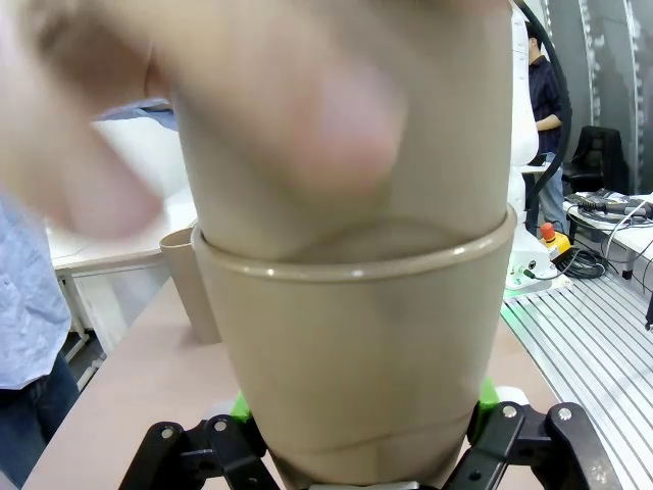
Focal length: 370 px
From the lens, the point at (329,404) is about 2.9 inches away.
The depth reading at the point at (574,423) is 3.0 inches.
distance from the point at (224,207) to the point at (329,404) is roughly 1.8 inches
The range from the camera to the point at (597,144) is 79.0 inches.
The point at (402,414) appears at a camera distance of 3.0 inches.
